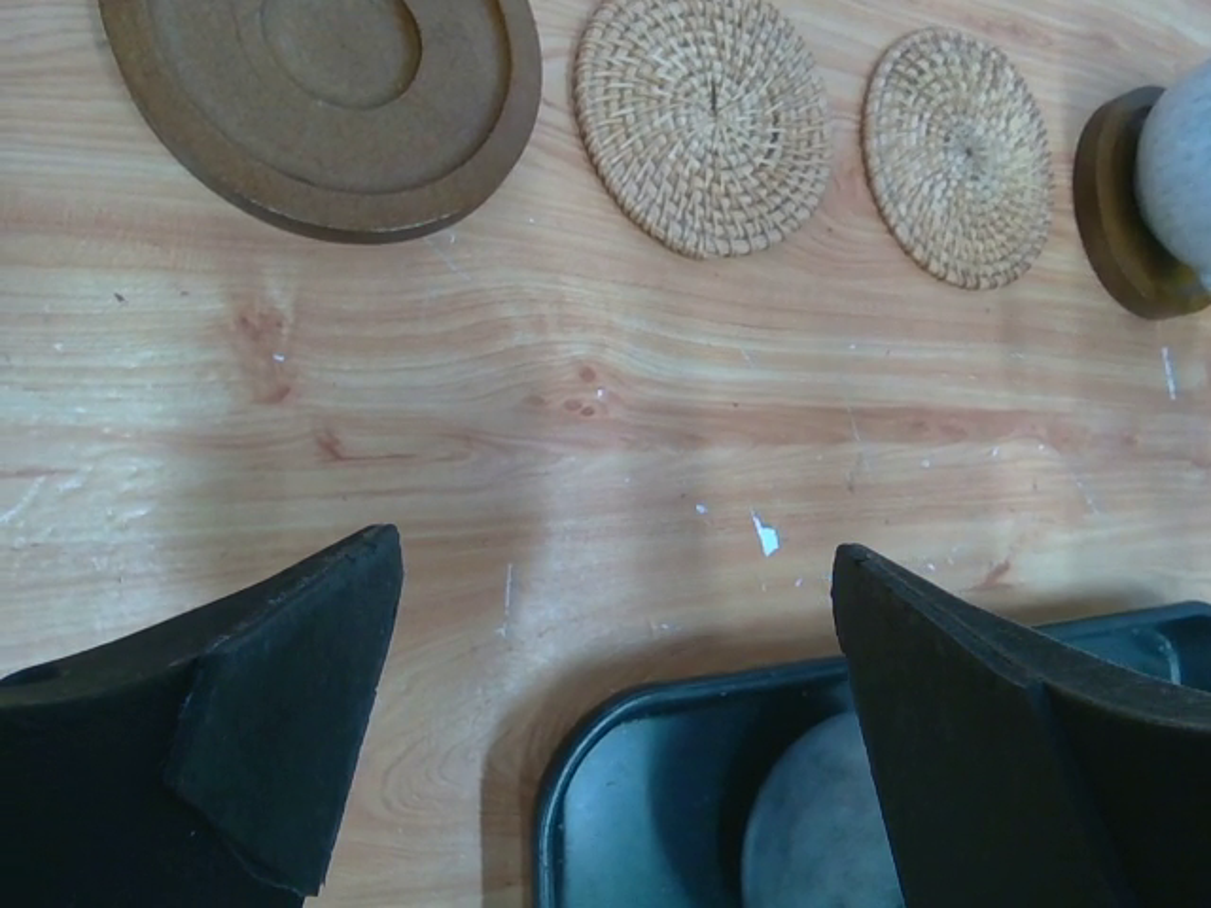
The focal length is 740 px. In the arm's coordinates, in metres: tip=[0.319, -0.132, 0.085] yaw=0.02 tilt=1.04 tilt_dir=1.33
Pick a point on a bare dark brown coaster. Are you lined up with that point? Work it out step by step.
Bare dark brown coaster: pixel (364, 122)
Where the gripper would land if lowered straight down: (511, 548)
Error right in the picture ≈ -0.050 m
Error up in the picture ≈ 0.113 m
Picture right, in the arm's axes = (cos(yaw), sin(yaw)) = (cos(0.02), sin(0.02)) = (1.000, 0.020)
Picture up, in the arm's axes = (-sin(yaw), cos(yaw)) = (-0.020, 1.000)
Move = error right · picture right + error up · picture up = -0.050 · (1.000, 0.020) + 0.113 · (-0.020, 1.000) = (-0.052, 0.112) m
New position = tip + move = (0.319, -0.132) + (-0.052, 0.112) = (0.267, -0.020) m
Length of the move = √((-0.052)² + 0.112²) = 0.123 m
Lined up (within 0.02 m)? 0.123 ≥ 0.02, so no
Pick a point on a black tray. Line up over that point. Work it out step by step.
Black tray: pixel (649, 789)
Where the gripper would land if lowered straight down: (511, 548)
Error right in the picture ≈ 0.048 m
Error up in the picture ≈ -0.074 m
Picture right, in the arm's axes = (cos(yaw), sin(yaw)) = (cos(0.02), sin(0.02)) = (1.000, 0.020)
Picture up, in the arm's axes = (-sin(yaw), cos(yaw)) = (-0.020, 1.000)
Move = error right · picture right + error up · picture up = 0.048 · (1.000, 0.020) + (-0.074) · (-0.020, 1.000) = (0.049, -0.073) m
New position = tip + move = (0.319, -0.132) + (0.049, -0.073) = (0.368, -0.205) m
Length of the move = √(0.049² + (-0.073)²) = 0.088 m
Lined up to begin with (within 0.02 m)? 0.088 ≥ 0.02, so no
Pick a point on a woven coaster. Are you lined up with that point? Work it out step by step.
Woven coaster: pixel (701, 93)
Where the gripper would land if lowered straight down: (511, 548)
Error right in the picture ≈ 0.055 m
Error up in the picture ≈ 0.152 m
Picture right, in the arm's axes = (cos(yaw), sin(yaw)) = (cos(0.02), sin(0.02)) = (1.000, 0.020)
Picture up, in the arm's axes = (-sin(yaw), cos(yaw)) = (-0.020, 1.000)
Move = error right · picture right + error up · picture up = 0.055 · (1.000, 0.020) + 0.152 · (-0.020, 1.000) = (0.052, 0.153) m
New position = tip + move = (0.319, -0.132) + (0.052, 0.153) = (0.371, 0.021) m
Length of the move = √(0.052² + 0.153²) = 0.162 m
Lined up (within 0.02 m)? 0.162 ≥ 0.02, so no
